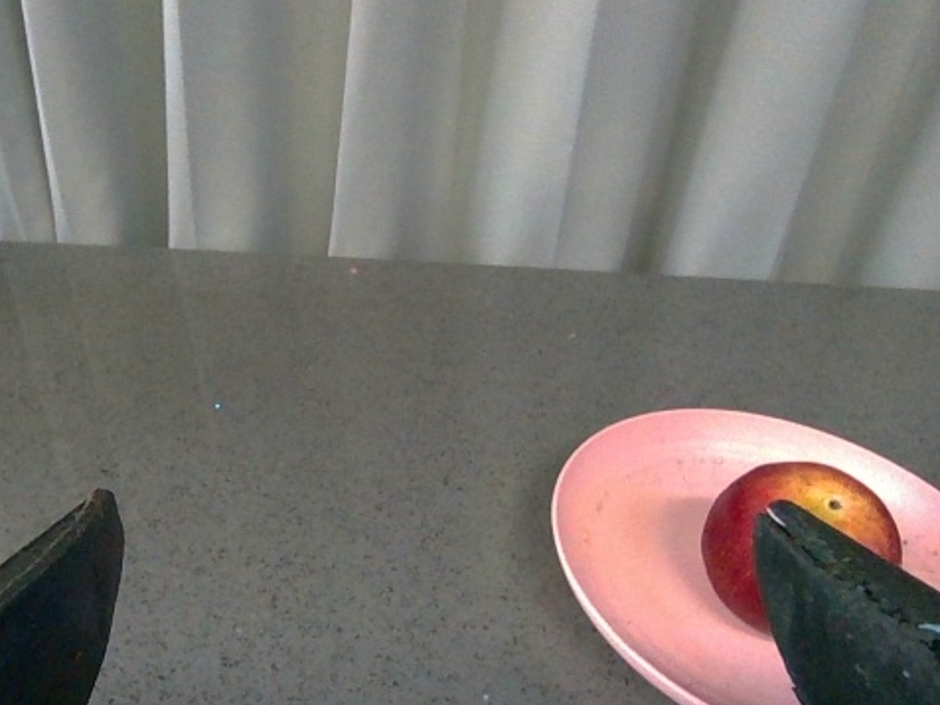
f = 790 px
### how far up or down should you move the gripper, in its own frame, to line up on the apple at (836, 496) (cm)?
The up/down offset of the apple at (836, 496) from the tool axis, in the end effector's frame, is 16.0 cm down.

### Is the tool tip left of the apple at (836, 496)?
Yep

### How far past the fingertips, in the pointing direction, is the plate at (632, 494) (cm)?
Along where the gripper points, the separation between its tips and the plate at (632, 494) is 27.5 cm.

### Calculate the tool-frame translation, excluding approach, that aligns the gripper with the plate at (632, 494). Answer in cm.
In the gripper's own frame, pointing the fingers straight at the plate at (632, 494) calls for a shift of 14.9 cm right and 22.4 cm down.

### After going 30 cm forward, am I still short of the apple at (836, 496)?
Nope

